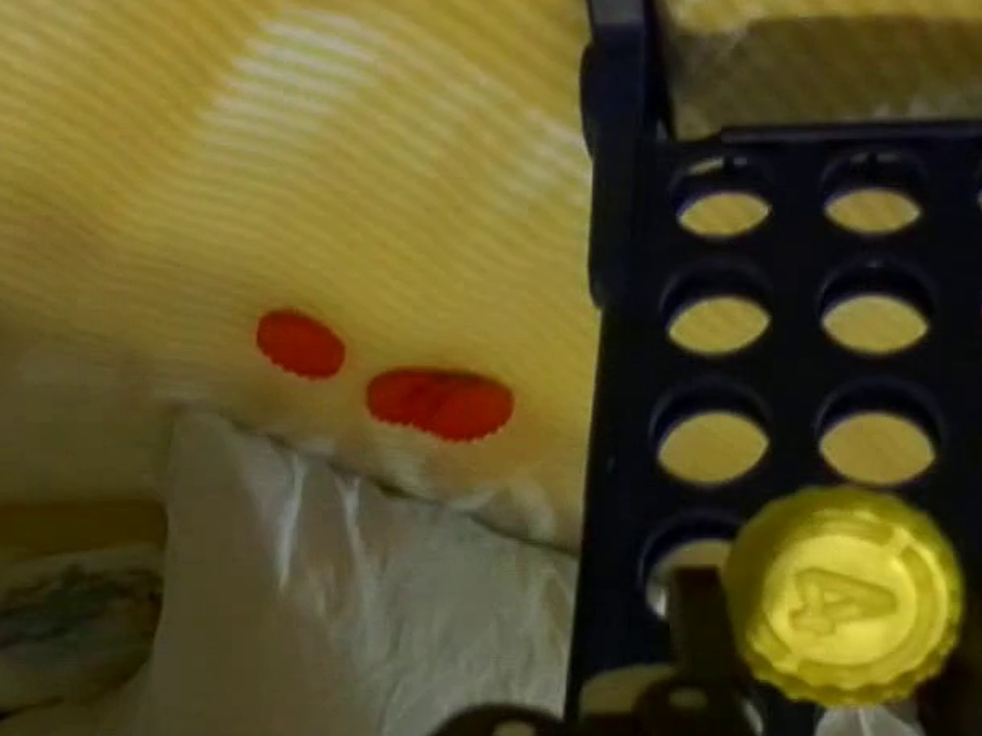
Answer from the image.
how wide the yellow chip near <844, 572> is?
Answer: 31 millimetres.
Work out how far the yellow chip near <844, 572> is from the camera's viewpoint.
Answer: 157 millimetres.
